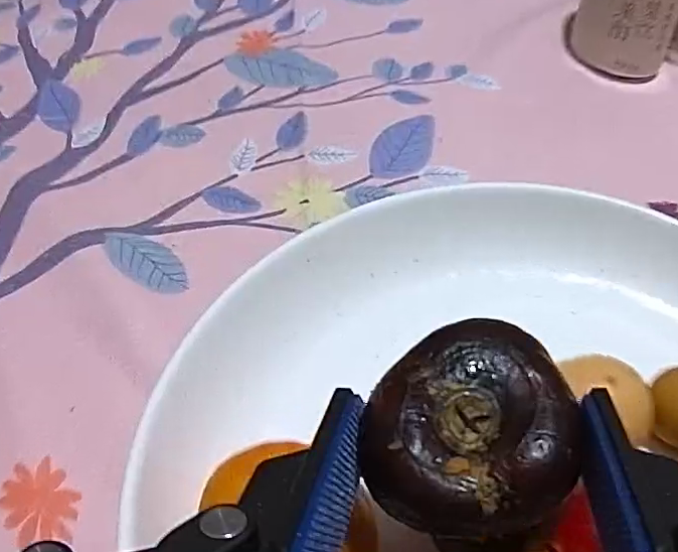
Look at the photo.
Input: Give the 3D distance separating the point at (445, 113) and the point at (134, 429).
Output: 22.3 centimetres.
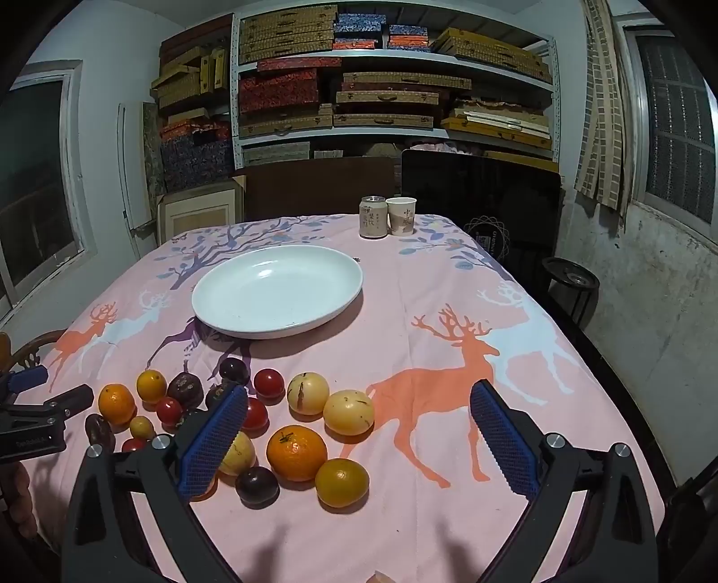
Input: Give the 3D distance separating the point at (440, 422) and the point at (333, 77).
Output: 169.1 centimetres.
